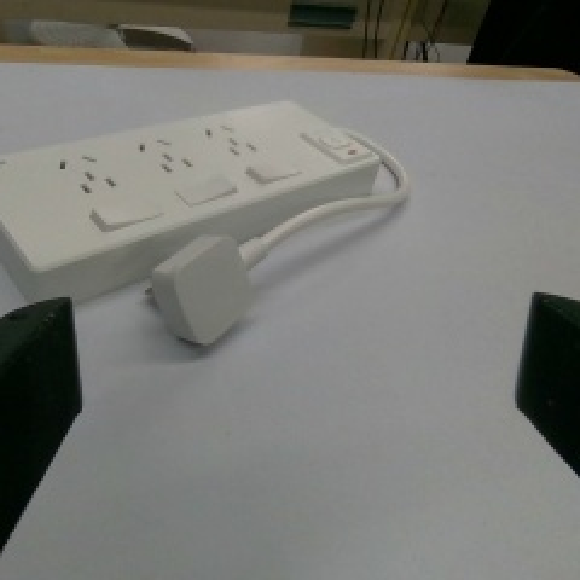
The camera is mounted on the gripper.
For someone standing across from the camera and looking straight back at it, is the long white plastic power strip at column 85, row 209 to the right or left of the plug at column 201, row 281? Right
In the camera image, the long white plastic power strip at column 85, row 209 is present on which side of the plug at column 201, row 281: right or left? Left
